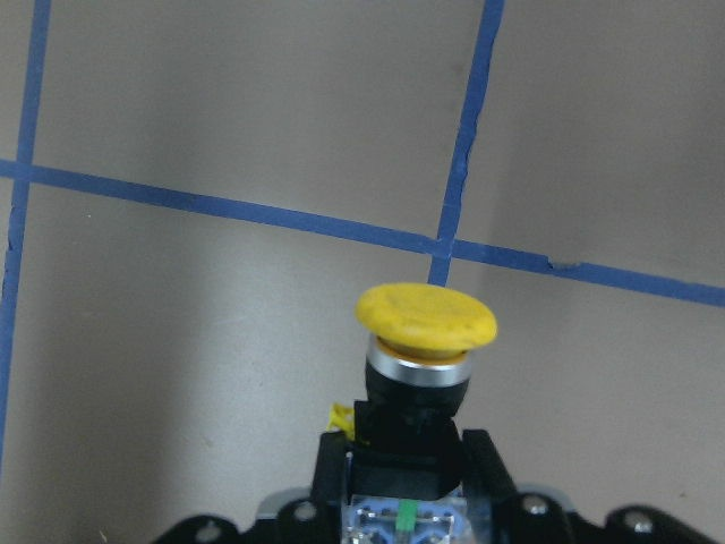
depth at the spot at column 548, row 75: 26.6 cm
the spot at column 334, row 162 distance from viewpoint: 27.9 cm
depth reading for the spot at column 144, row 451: 30.5 cm
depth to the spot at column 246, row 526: 30.4 cm
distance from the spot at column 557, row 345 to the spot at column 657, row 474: 8.9 cm
